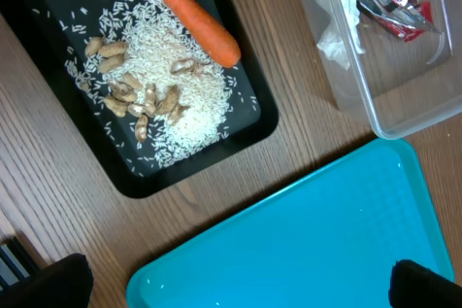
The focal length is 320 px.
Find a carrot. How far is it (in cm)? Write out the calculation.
Pixel: (215, 39)
Edges: (188, 29), (206, 11)
Size in the image = sqrt((206 - 188)^2 + (29 - 11)^2) = 25 px
Real size: about 2.4 cm
Depth = focal length * real size / size in the image = 320 * 2.4 / 25 = 30.7 cm
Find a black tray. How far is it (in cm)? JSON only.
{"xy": [138, 177], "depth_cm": 35.9}
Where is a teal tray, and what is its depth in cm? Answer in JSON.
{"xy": [284, 271], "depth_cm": 43.2}
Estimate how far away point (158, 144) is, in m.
0.352
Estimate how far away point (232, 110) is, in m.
0.356
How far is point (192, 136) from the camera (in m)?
0.356
